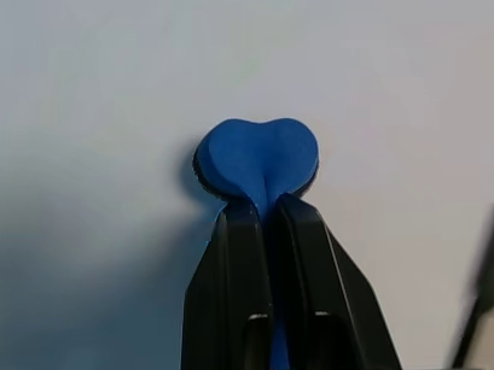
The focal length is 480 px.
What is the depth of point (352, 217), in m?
0.18
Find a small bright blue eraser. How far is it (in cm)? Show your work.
Position in the image: (255, 159)
Endpoints: (211, 130), (306, 187)
Apparent size = √((306 - 211)² + (187 - 130)²) = 111 px
Real size ≈ 3.2 cm
Distance from the camera = focal length × real size / apparent size = 480 × 3.2 / 111 = 13.8 cm
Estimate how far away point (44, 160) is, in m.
0.18
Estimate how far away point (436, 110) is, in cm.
18.8
